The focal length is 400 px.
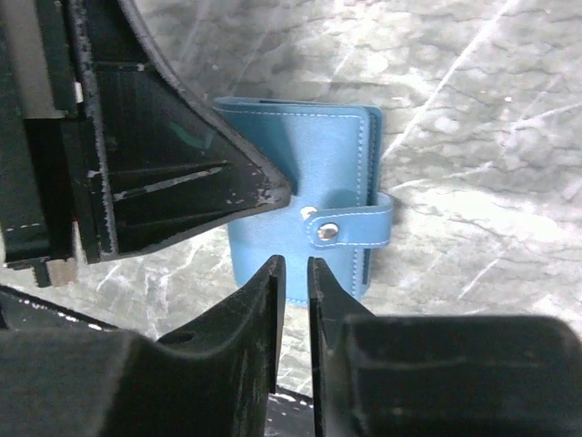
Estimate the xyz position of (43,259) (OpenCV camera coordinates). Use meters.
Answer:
(-0.066, 0.011, 0.109)

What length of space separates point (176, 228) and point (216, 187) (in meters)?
0.02

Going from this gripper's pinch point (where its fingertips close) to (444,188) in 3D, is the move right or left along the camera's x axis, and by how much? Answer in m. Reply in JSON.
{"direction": "right", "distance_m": 0.070}

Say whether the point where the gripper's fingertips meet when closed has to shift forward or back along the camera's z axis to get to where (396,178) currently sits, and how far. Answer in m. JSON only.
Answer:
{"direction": "forward", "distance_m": 0.036}

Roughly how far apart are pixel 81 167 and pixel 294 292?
0.13 m

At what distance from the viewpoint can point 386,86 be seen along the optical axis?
6.61 inches

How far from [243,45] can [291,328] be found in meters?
0.17

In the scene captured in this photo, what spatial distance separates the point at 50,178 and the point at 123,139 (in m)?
0.03

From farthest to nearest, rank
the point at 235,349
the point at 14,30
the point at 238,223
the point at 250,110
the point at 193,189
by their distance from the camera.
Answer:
the point at 238,223 > the point at 250,110 > the point at 193,189 > the point at 14,30 > the point at 235,349

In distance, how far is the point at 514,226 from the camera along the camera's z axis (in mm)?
179

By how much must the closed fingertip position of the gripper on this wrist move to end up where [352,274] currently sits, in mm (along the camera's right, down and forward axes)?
(29, 10, 48)

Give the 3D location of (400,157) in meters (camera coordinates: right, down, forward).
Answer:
(0.051, -0.028, 0.180)

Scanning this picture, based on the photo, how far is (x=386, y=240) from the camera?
18.2 centimetres

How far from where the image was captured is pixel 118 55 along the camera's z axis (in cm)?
11.3

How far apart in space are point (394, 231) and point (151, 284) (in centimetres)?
16.8

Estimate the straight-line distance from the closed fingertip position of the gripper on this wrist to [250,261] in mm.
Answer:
68

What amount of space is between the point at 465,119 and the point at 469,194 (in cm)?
3.5

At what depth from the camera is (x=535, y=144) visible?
0.16 meters

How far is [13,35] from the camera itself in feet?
0.29

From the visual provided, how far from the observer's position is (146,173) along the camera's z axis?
0.14 metres

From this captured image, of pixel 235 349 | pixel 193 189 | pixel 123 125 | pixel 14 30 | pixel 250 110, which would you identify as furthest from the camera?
pixel 250 110

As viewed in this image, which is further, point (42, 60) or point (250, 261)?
point (250, 261)

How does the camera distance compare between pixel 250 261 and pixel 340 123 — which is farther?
pixel 250 261

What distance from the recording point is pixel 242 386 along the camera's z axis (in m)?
0.07

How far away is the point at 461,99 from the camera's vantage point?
16.1 centimetres

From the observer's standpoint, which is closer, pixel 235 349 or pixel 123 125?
pixel 235 349

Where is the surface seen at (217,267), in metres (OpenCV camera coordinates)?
(-0.045, 0.030, 0.246)
